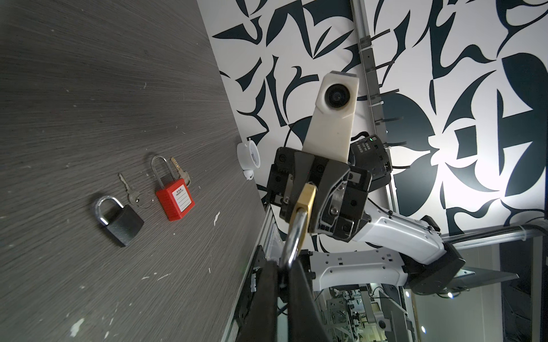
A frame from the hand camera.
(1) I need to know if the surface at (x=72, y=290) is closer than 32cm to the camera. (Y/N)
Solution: Y.
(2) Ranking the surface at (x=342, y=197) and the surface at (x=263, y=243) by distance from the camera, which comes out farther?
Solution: The surface at (x=263, y=243).
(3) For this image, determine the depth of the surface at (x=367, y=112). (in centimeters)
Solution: 62.9cm.
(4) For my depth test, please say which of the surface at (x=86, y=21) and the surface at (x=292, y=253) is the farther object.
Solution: The surface at (x=86, y=21).
